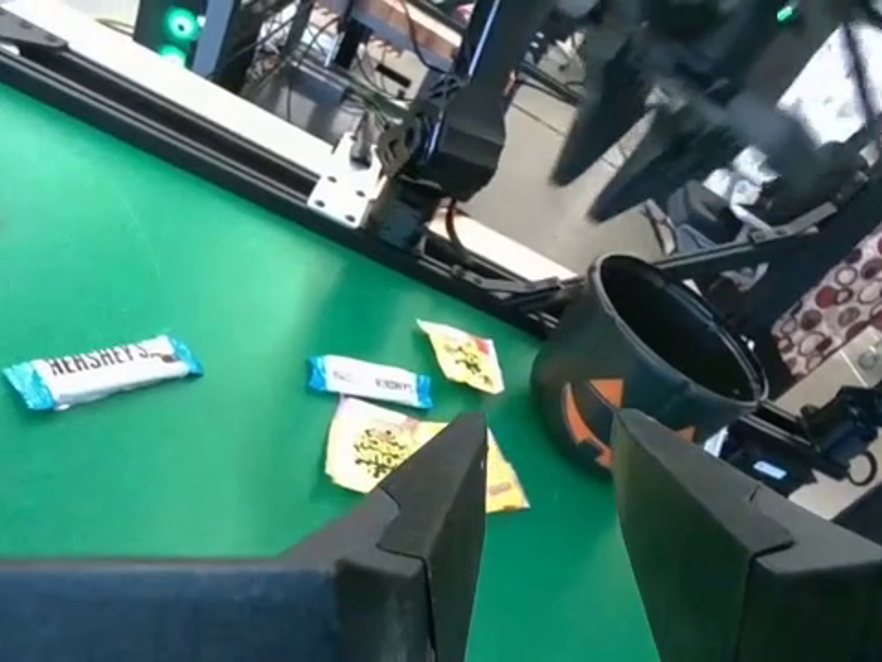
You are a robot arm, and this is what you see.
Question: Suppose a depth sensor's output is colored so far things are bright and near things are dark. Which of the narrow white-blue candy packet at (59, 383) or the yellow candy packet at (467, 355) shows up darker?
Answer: the narrow white-blue candy packet

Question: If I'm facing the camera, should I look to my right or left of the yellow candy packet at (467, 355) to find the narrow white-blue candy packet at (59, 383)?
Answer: right

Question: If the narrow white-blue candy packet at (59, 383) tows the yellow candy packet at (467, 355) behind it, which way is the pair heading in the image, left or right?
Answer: left

